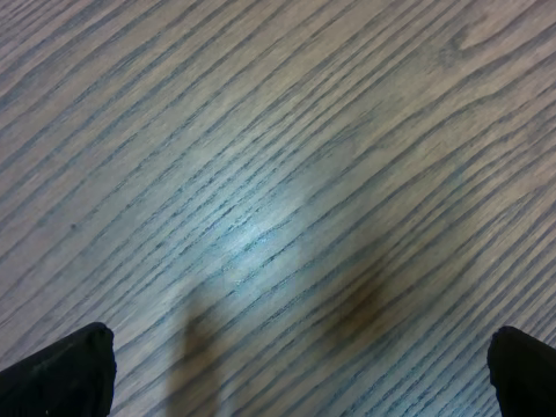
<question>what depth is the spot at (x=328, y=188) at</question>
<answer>15.4 centimetres.</answer>
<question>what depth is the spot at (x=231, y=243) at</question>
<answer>15.4 centimetres.</answer>
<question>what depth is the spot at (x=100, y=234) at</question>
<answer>15.9 centimetres.</answer>
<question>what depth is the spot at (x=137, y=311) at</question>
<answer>15.3 centimetres.</answer>
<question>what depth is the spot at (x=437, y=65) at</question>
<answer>15.7 centimetres.</answer>
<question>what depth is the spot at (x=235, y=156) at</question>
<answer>15.9 centimetres.</answer>
